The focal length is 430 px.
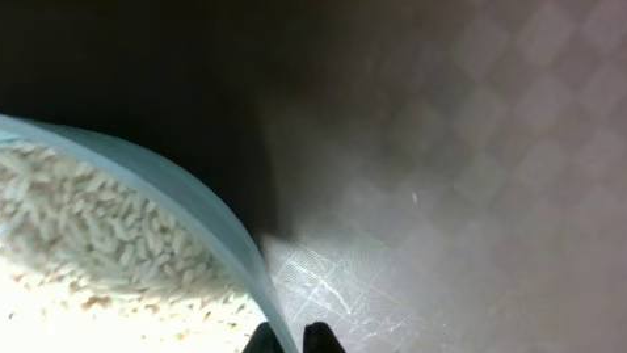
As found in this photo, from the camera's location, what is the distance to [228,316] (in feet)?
0.363

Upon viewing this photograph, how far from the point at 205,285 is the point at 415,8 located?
8.7cm

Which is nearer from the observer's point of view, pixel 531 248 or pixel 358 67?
pixel 358 67

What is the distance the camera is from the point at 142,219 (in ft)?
0.338

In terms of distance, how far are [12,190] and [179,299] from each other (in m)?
0.049

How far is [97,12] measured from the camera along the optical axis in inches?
3.76

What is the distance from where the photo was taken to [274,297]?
0.379 ft

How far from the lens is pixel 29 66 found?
0.315ft

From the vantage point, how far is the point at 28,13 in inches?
3.66

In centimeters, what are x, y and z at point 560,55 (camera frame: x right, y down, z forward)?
(6.5, -3.2, 11.7)

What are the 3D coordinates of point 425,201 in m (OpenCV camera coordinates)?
(0.032, 0.007, 0.123)

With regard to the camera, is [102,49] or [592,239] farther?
[592,239]

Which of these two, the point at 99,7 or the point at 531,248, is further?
the point at 531,248

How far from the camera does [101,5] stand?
95 mm

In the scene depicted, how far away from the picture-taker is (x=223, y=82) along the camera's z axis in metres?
0.104

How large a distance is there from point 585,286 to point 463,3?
0.099 meters

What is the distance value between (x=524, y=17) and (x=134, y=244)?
4.50 inches

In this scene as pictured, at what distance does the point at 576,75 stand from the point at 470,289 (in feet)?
0.223

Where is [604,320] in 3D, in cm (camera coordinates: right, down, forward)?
(9.8, 4.9, 14.7)

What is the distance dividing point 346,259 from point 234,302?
35 millimetres

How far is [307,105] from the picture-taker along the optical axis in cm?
11.0
